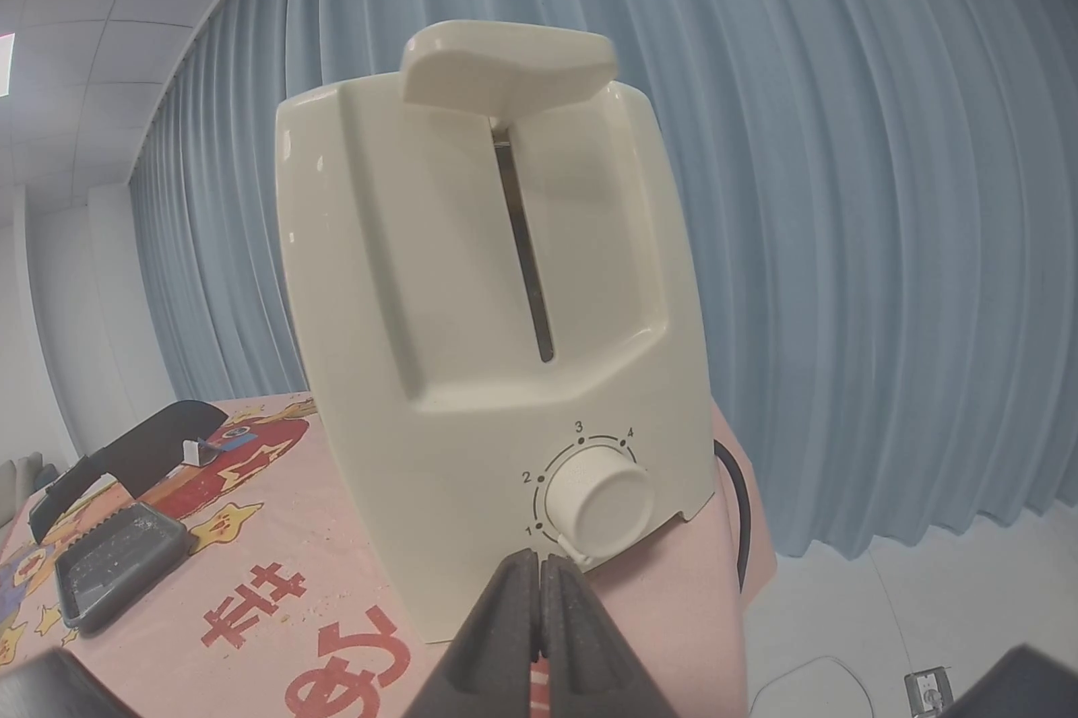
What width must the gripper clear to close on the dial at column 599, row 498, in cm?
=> 3.0
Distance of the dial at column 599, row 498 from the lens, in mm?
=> 89
